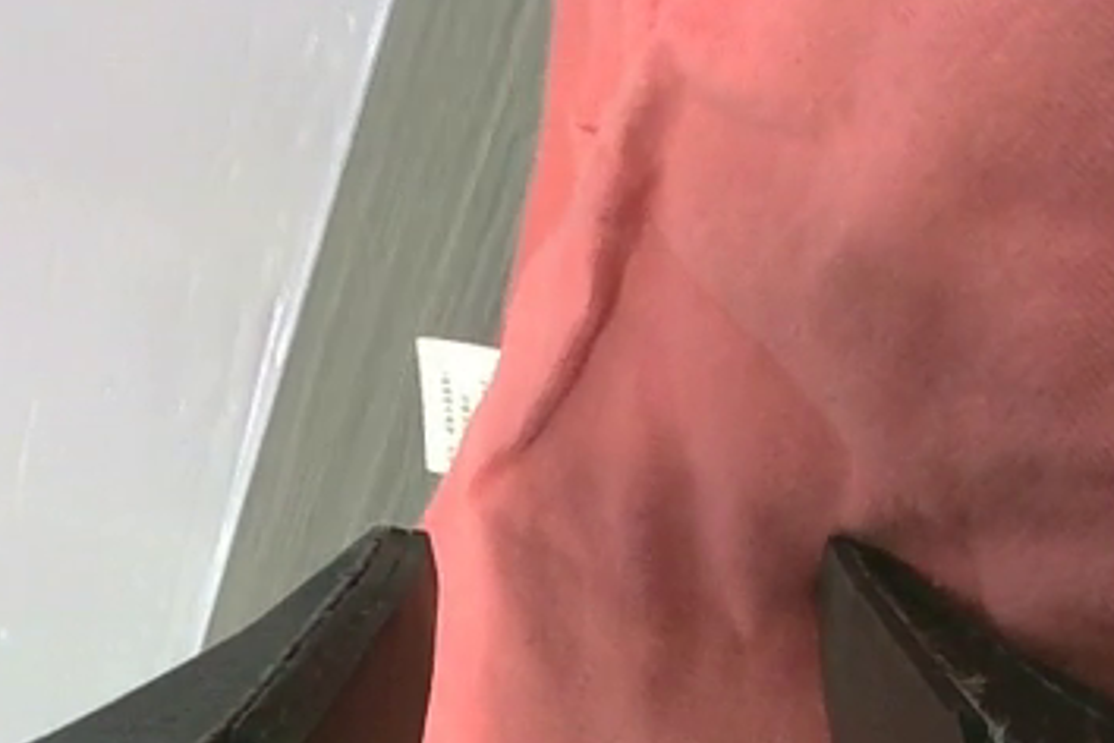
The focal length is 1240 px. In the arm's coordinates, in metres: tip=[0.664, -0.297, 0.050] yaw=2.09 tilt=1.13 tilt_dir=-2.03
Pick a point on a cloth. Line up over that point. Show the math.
Cloth: pixel (1096, 187)
Going straight down, the gripper lands at: (671, 561)
Offset right in the image ≈ 0.056 m
Offset up in the image ≈ 0.039 m
Image right, in the arm's axes = (cos(yaw), sin(yaw)) = (cos(2.09), sin(2.09)) = (-0.496, 0.868)
Image up, in the arm's axes = (-sin(yaw), cos(yaw)) = (-0.868, -0.496)
Move = offset right × image right + offset up × image up = 0.056 × (-0.496, 0.868) + 0.039 × (-0.868, -0.496) = (-0.062, 0.029) m
Target = tip + move = (0.664, -0.297) + (-0.062, 0.029) = (0.602, -0.268) m
Distance to move = √((-0.062)² + 0.029²) = 0.068 m
Already lined up (within 0.02 m)? 0.068 ≥ 0.02, so no
